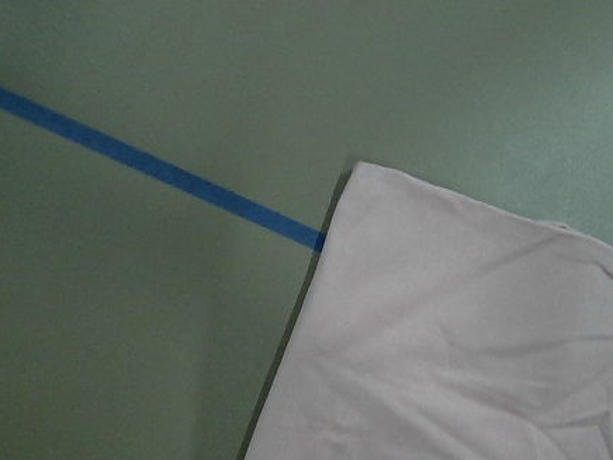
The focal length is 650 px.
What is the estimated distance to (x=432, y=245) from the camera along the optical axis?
340 mm

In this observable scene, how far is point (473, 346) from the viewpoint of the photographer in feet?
1.079

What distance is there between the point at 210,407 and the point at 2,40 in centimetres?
20.9

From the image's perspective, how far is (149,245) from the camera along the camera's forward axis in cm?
32.0

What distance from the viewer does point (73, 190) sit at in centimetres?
32.2

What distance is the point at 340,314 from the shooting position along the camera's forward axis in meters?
0.323

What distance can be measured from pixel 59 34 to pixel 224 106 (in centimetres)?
8.9

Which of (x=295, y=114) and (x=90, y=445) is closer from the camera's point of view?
(x=90, y=445)

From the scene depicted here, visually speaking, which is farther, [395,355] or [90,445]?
[395,355]

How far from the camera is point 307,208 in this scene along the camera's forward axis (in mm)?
337

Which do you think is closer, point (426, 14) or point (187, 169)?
point (187, 169)

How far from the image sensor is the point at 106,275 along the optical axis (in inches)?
12.33

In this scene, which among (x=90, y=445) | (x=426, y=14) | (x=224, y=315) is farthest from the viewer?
(x=426, y=14)

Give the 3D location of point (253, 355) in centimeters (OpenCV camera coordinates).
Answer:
(-2.5, 6.0, 31.3)

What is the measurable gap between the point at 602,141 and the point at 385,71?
0.443ft

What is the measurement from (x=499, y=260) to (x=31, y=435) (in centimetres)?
24.0

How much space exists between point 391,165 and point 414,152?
1.5 centimetres

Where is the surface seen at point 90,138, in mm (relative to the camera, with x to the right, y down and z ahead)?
(-105, -45, 330)

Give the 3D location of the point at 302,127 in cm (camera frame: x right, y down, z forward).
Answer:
(-0.2, -5.4, 35.0)

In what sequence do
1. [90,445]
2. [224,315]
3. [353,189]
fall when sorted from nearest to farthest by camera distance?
[90,445] < [224,315] < [353,189]

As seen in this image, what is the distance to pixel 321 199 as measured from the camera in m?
0.340

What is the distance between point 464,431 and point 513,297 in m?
0.075

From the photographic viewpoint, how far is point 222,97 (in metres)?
0.348
